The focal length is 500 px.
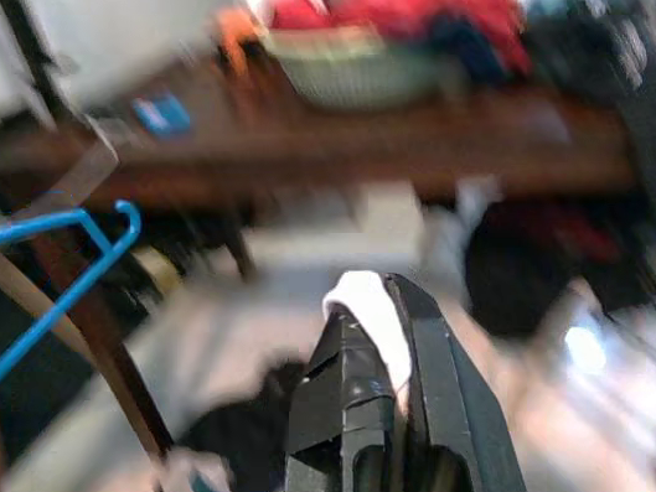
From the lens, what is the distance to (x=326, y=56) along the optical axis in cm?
55.2

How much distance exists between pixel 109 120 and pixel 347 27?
0.343 m

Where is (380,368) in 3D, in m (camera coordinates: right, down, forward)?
(0.008, 0.019, 0.079)

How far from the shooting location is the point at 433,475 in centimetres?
6.8

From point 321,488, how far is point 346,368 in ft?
0.057

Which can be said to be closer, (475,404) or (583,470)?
(475,404)

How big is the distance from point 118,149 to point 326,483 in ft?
1.937

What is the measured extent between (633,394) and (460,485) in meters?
1.149

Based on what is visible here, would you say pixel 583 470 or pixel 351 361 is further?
pixel 583 470

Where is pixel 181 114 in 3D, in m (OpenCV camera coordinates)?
(-0.196, -0.177, 0.662)

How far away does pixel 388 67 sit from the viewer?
0.556 meters

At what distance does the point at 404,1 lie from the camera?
0.530 metres

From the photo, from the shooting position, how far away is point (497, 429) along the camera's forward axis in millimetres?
71

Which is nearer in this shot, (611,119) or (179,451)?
(611,119)

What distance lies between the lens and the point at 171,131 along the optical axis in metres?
0.607

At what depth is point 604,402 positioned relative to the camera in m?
1.008

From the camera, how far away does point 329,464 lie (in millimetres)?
71

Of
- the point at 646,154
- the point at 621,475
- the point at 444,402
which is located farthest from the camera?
the point at 621,475

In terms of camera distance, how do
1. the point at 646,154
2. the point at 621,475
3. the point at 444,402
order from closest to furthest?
1. the point at 444,402
2. the point at 646,154
3. the point at 621,475

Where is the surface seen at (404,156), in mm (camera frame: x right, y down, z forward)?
(78, -92, 507)

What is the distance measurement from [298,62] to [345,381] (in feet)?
1.843

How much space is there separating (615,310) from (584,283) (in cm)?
5.7

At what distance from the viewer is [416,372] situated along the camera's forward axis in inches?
3.06
